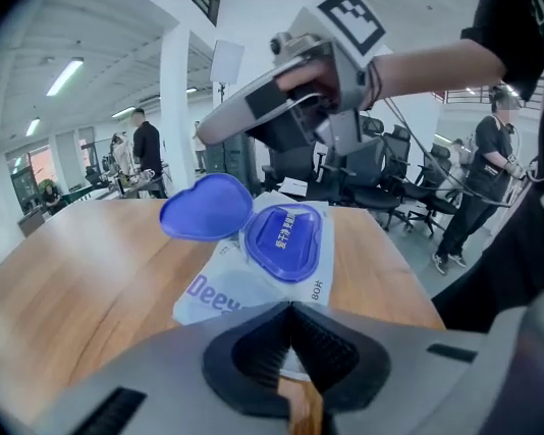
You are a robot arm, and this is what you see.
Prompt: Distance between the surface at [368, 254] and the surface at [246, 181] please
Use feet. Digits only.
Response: 6.3

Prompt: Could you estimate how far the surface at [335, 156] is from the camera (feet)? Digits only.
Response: 5.5

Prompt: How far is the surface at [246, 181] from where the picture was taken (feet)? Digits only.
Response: 6.4

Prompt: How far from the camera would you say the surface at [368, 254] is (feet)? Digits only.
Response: 0.5

